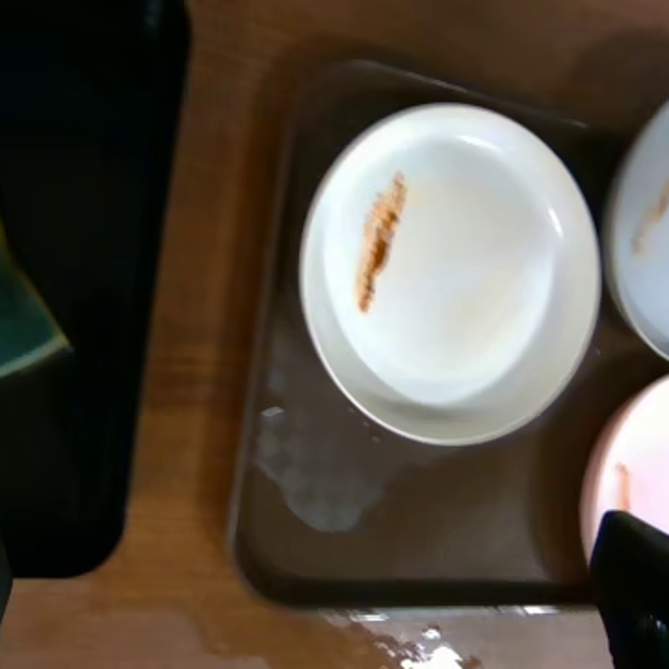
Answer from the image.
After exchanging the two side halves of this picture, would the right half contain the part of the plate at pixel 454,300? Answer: no
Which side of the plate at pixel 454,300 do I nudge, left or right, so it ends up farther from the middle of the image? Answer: left
